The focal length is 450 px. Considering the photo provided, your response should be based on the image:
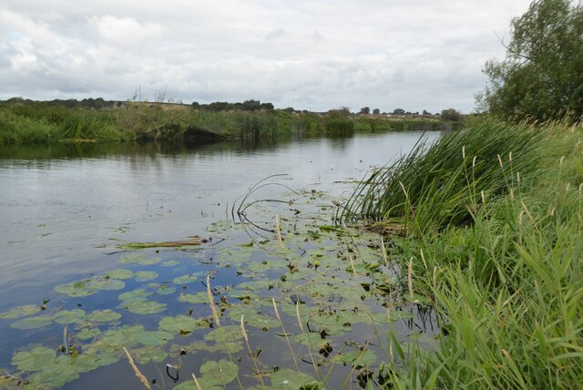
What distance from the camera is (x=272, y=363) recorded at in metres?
3.79

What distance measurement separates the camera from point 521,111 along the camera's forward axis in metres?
22.9

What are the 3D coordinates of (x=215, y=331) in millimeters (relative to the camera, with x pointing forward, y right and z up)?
(4273, -729, -1305)

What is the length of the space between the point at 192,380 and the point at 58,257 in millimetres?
3848

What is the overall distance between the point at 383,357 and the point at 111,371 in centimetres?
230

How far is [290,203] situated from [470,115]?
20.6 m

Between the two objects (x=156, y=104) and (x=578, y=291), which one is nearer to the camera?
(x=578, y=291)

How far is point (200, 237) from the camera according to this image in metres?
7.52

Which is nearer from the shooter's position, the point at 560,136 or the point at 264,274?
the point at 264,274

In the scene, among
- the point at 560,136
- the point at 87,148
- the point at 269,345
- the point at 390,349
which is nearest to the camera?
the point at 390,349

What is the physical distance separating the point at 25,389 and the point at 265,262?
347 centimetres

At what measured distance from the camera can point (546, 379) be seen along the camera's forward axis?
241 centimetres

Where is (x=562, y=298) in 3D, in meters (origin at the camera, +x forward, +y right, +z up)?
(2.42, 1.47, -0.56)

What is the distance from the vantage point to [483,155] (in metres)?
7.86

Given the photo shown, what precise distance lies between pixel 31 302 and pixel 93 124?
28.7 m

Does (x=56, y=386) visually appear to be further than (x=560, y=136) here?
No

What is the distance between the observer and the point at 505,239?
14.3 feet

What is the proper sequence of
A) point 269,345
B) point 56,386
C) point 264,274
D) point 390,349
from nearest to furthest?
point 390,349, point 56,386, point 269,345, point 264,274

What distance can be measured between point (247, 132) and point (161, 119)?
9.90 metres

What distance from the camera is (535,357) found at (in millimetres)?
2562

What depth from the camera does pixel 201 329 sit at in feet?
14.2

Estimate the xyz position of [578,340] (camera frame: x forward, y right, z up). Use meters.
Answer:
(2.35, 1.52, -0.77)

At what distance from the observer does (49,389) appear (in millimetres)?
3314
